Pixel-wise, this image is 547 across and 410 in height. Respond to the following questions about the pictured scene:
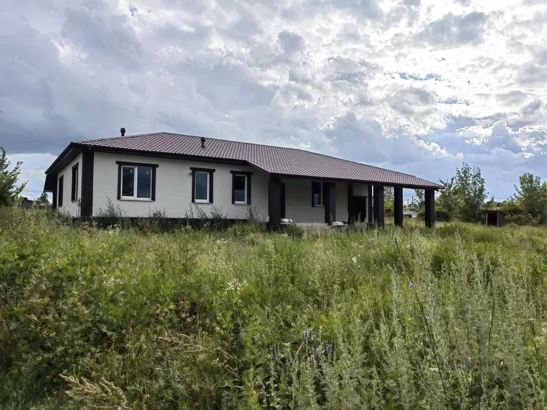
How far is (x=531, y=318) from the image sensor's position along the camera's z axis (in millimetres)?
2904

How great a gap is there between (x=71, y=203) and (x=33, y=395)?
52.3 feet

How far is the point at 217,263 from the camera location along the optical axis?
4781 millimetres

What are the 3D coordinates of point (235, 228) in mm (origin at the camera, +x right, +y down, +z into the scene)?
(-1424, 866, 13180)

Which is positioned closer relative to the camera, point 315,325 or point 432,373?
point 432,373

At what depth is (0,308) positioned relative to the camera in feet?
10.8

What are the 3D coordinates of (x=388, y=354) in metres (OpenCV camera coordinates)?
(0.68, 0.90, 2.11)

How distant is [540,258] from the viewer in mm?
5504

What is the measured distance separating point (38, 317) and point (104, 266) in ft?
2.99

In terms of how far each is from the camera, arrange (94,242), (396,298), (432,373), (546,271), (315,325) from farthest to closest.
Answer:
1. (94,242)
2. (546,271)
3. (315,325)
4. (396,298)
5. (432,373)

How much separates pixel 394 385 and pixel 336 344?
59 cm

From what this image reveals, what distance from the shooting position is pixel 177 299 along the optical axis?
3.79m

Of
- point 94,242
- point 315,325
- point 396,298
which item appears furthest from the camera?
point 94,242

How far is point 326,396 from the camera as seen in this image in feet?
6.40

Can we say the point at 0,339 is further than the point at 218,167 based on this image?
No

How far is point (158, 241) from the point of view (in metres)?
7.01

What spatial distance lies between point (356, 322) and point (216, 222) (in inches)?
552

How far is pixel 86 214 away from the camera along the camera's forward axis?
45.4 ft

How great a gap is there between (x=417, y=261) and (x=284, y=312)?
1490 millimetres

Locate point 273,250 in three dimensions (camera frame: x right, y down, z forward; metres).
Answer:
(0.00, 0.79, 6.17)

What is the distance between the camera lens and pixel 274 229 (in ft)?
52.4

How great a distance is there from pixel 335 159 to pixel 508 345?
22.7m
